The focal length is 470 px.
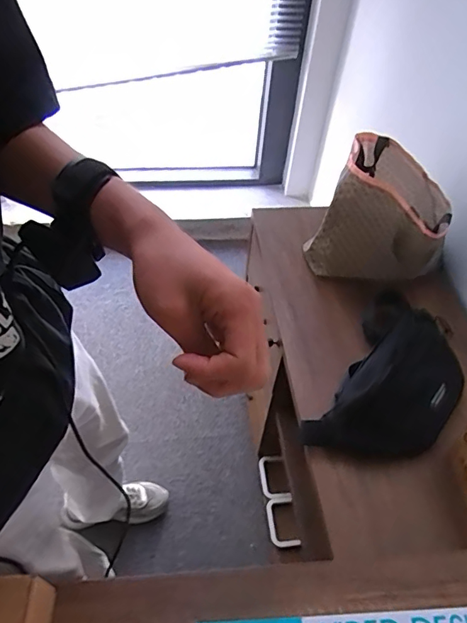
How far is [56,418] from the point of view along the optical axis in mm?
537

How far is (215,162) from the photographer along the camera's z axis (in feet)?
6.895

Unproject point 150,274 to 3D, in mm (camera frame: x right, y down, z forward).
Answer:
(-52, -23, 293)

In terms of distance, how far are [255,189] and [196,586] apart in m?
1.688

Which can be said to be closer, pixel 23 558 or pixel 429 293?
pixel 23 558

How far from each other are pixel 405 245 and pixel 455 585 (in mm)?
588

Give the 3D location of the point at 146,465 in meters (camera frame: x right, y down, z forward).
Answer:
(-0.256, 0.455, 1.380)

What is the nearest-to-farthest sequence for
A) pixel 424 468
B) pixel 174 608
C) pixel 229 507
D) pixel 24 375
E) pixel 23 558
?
1. pixel 24 375
2. pixel 174 608
3. pixel 23 558
4. pixel 424 468
5. pixel 229 507

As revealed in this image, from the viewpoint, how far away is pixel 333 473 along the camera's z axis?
730 millimetres

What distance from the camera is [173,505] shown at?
131.4 cm

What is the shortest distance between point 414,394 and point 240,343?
57.4cm

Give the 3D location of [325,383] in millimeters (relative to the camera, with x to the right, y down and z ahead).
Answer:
(164, 129, 833)

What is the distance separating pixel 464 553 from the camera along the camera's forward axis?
0.588 m

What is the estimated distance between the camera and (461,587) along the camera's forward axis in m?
0.547

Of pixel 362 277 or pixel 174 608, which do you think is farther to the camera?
pixel 362 277

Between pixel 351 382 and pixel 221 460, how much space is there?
699mm

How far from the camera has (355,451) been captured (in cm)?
74.8

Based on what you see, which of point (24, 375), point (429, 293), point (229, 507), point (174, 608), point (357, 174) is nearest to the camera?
point (24, 375)

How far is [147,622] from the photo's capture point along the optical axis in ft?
1.691

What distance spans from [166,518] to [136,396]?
38.1 centimetres

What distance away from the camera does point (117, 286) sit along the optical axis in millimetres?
1766

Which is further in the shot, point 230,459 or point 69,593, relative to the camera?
point 230,459

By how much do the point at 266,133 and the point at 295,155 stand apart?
195 millimetres
